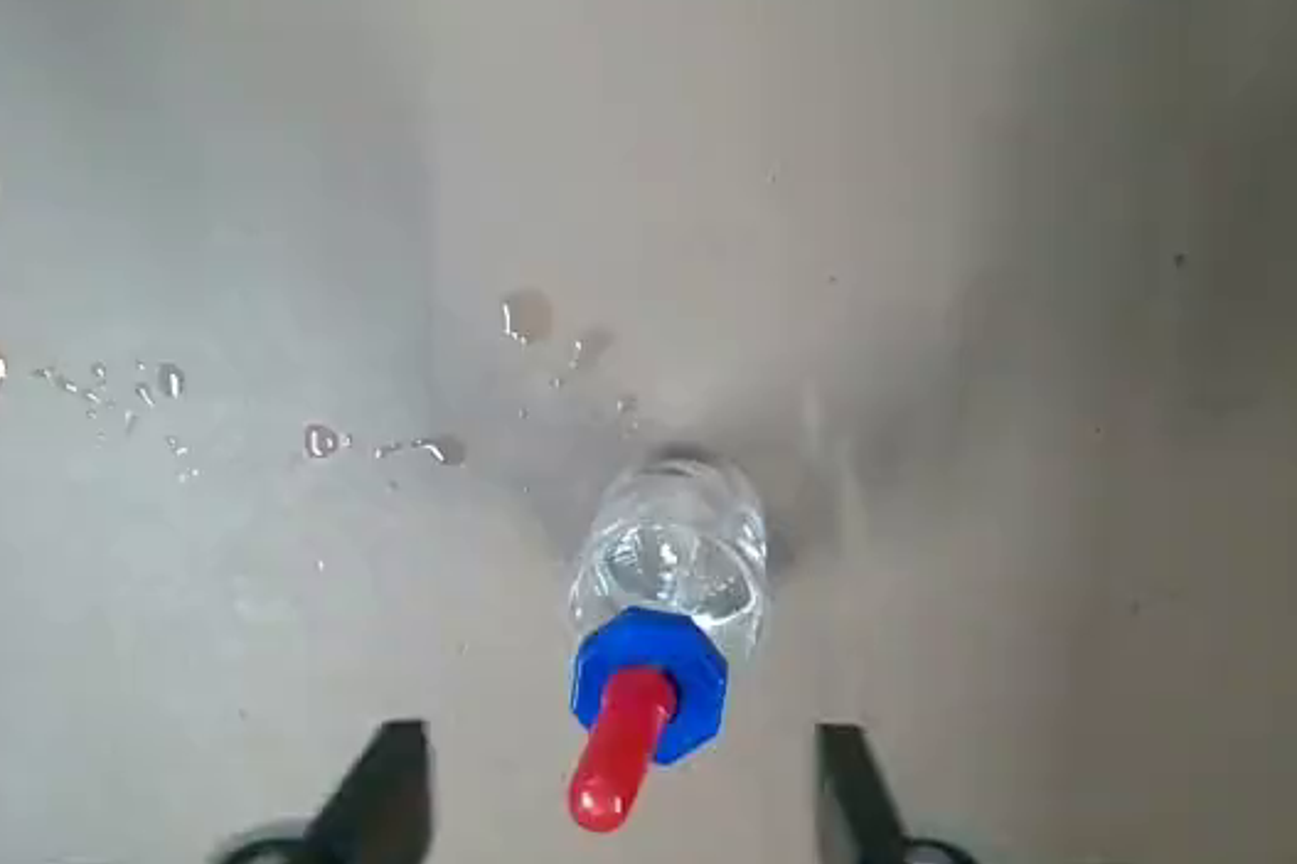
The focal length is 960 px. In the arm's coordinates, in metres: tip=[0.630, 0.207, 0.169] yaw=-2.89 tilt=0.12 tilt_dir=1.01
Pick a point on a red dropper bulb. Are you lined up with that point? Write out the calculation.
Red dropper bulb: at (641, 700)
Going straight down, the gripper lands at: (667, 608)
Gap right in the picture ≈ -0.004 m
Gap up in the picture ≈ -0.011 m
Picture right, in the arm's axes = (cos(yaw), sin(yaw)) = (cos(-2.89), sin(-2.89)) = (-0.969, -0.249)
Picture up, in the arm's axes = (-sin(yaw), cos(yaw)) = (0.249, -0.969)
Move = gap right × picture right + gap up × picture up = -0.004 × (-0.969, -0.249) + (-0.011) × (0.249, -0.969) = (0.001, 0.012) m
Target = tip + move = (0.630, 0.207) + (0.001, 0.012) = (0.631, 0.219) m
Distance to move = √(0.001² + 0.012²) = 0.012 m
Lined up (within 0.02 m)? 0.012 < 0.02, so yes
